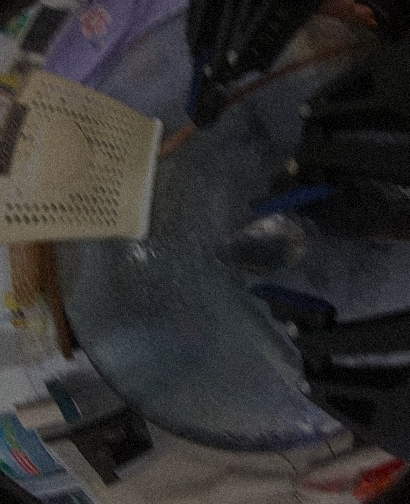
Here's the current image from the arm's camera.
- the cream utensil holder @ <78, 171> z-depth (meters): 0.120
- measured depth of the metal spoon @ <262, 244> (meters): 0.119
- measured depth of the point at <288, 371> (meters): 0.120
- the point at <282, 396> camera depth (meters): 0.121
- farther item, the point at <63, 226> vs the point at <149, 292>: point at <149, 292>
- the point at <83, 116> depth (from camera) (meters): 0.108
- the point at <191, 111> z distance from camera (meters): 0.116
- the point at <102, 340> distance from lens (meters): 0.282
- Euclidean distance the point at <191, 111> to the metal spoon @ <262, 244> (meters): 0.105
